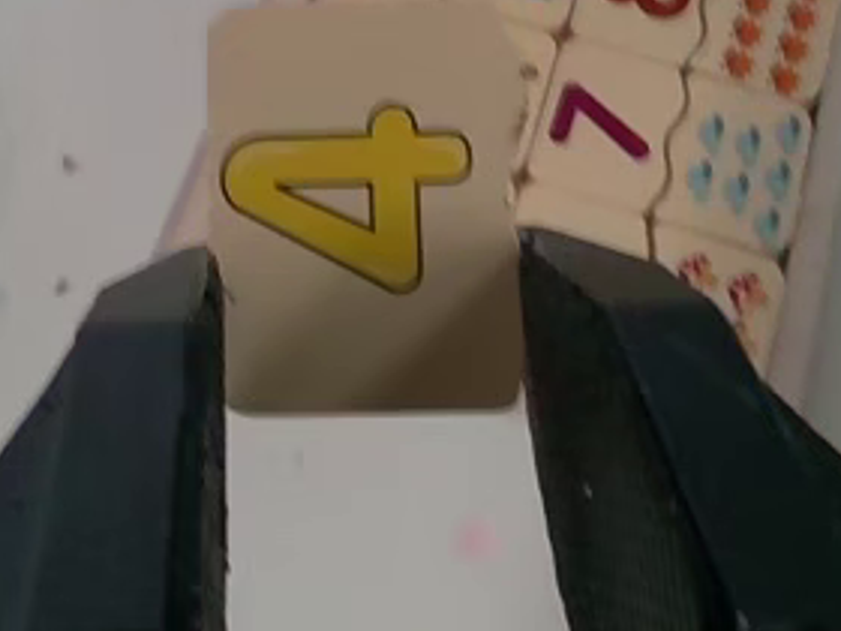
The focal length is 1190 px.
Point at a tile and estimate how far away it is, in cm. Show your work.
Location: (740, 145)
Opposite edges: (668, 143), (799, 184)
Size in the image = sqrt((799 - 668)^2 + (184 - 143)^2) = 137 px
Actual size ≈ 2.9 cm
Distance = focal length * actual size / size in the image = 1190 * 2.9 / 137 = 25.2 cm
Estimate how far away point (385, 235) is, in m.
0.099
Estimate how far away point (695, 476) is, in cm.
6.5
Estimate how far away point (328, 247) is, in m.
0.099
